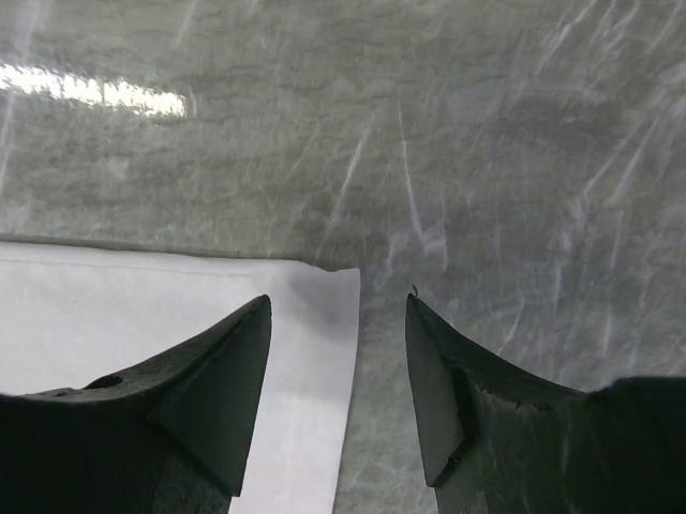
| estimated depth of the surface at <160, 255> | 6.3 in |
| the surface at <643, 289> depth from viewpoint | 7.4 in |
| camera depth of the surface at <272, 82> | 5.6 in |
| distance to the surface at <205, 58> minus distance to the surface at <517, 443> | 3.4 in |
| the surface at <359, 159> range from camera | 6.1 in |
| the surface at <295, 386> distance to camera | 7.3 in |
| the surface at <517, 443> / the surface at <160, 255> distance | 5.6 in |
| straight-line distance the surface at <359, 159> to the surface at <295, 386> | 4.0 in |
